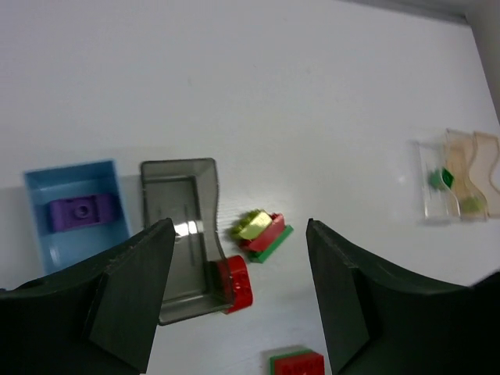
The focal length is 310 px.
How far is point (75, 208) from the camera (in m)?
0.310
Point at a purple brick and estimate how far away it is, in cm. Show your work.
Location: (91, 210)
Edges: (81, 196), (86, 226)
Size in pixels = √((86 - 81)² + (226 - 196)²) = 30 px
Physical size ≈ 3.1 cm
Depth = focal length · physical size / size in pixels = 310 · 3.1 / 30 = 32.0 cm
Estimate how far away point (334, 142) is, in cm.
50.4
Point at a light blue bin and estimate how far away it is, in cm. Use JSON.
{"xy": [63, 249], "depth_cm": 31.4}
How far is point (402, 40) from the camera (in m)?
0.637
